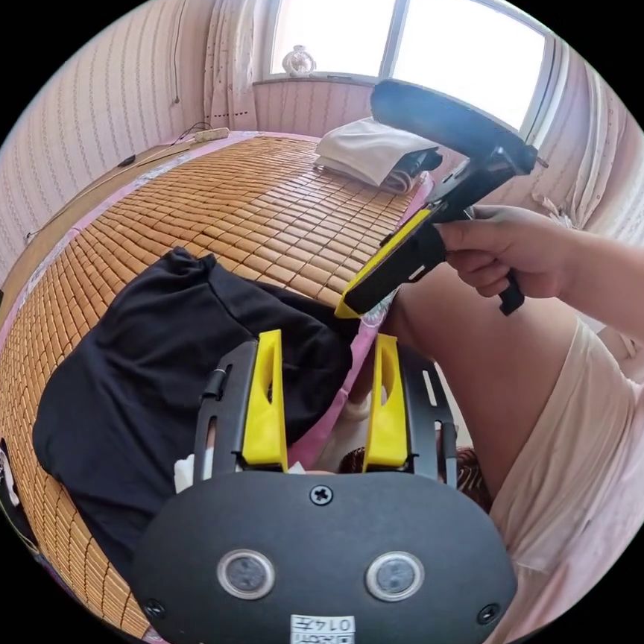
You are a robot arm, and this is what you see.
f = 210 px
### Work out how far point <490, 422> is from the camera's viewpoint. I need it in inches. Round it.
7 inches

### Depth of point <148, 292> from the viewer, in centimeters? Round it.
23 centimeters

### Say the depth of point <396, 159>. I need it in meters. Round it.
0.43 meters

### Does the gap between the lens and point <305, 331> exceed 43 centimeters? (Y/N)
N

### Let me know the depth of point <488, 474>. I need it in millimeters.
173 millimeters

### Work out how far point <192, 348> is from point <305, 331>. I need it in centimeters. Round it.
13 centimeters

